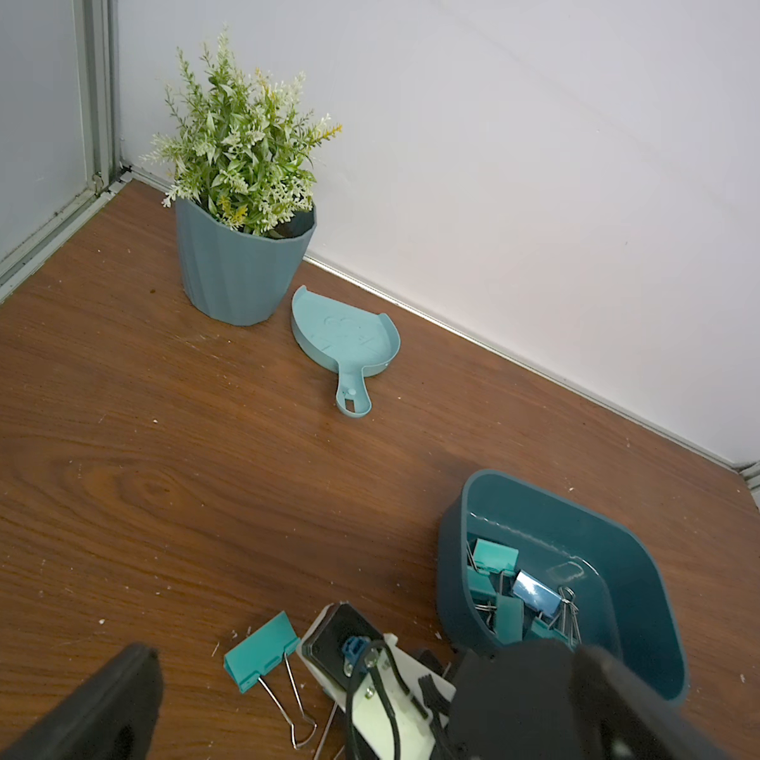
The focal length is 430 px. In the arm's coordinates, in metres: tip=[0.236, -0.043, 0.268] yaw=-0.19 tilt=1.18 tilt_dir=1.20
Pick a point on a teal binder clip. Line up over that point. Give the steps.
Teal binder clip: pixel (249, 660)
Where the gripper would land: (195, 729)
Gap right in the picture ≈ 0.027 m
Gap up in the picture ≈ 0.037 m
Picture right, in the arm's axes = (cos(yaw), sin(yaw)) = (cos(-0.19), sin(-0.19)) = (0.982, -0.189)
Picture up, in the arm's axes = (-sin(yaw), cos(yaw)) = (0.189, 0.982)
Move = gap right × picture right + gap up × picture up = 0.027 × (0.982, -0.189) + 0.037 × (0.189, 0.982) = (0.034, 0.031) m
New position = tip + move = (0.236, -0.043) + (0.034, 0.031) = (0.270, -0.012) m
Distance to move = √(0.034² + 0.031²) = 0.046 m
Lined up before moving (within 0.02 m)? 0.046 ≥ 0.02, so no
